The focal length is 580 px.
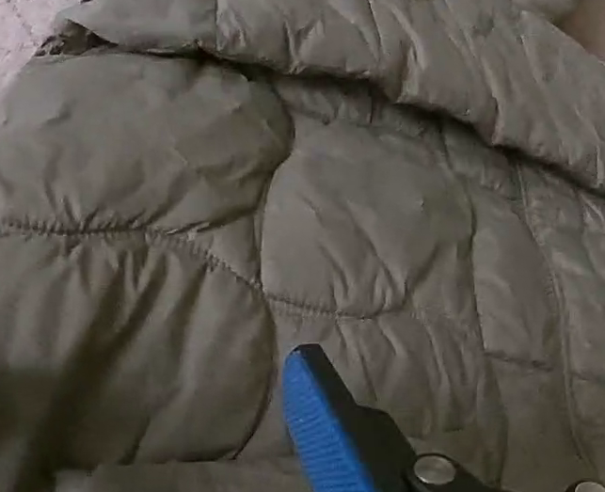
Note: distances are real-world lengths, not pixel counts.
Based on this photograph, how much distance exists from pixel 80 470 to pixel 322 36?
182 millimetres

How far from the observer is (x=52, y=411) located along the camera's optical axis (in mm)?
130

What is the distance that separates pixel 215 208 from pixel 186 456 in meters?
0.079

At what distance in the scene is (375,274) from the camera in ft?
0.672

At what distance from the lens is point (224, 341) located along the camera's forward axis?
0.164m

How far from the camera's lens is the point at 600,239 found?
11.99 inches

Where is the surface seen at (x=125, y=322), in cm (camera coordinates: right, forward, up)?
(-4.7, 15.0, -2.1)

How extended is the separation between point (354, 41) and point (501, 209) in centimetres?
10.6

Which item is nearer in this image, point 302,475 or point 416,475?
point 416,475

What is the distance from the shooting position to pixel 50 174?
156 mm

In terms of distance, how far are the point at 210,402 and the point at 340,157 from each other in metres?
0.113

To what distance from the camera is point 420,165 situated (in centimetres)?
25.0

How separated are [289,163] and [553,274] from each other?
0.147m

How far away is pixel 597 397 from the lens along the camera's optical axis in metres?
0.241

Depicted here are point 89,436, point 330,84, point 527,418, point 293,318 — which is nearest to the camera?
point 89,436

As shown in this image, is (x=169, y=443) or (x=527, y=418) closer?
(x=169, y=443)

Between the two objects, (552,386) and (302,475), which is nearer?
(302,475)

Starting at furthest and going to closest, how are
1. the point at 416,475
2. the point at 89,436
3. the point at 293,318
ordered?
1. the point at 293,318
2. the point at 89,436
3. the point at 416,475

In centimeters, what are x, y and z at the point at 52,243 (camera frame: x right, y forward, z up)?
(-6.7, 14.6, 0.0)

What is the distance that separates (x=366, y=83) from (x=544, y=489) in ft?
0.602

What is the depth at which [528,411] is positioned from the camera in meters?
0.212

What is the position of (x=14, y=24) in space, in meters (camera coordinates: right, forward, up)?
(-0.130, 0.232, 0.105)

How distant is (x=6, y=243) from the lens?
140 mm
